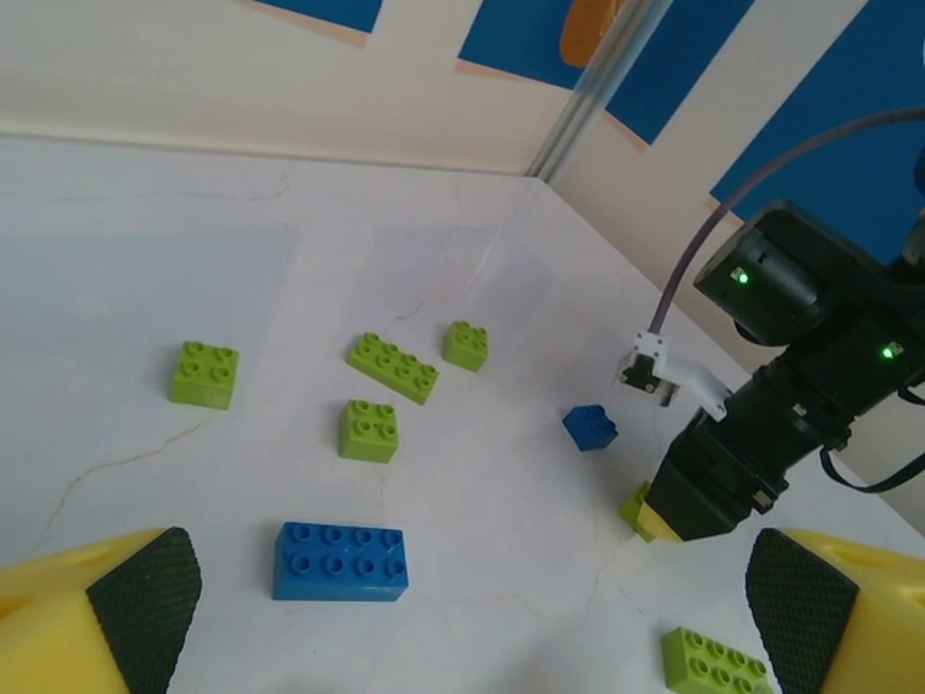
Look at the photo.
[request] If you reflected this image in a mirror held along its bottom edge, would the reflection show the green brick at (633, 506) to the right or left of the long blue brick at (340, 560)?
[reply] right
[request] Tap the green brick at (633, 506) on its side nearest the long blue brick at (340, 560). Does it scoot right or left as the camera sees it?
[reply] right
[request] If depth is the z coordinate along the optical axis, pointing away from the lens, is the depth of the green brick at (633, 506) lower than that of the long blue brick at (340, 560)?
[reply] no
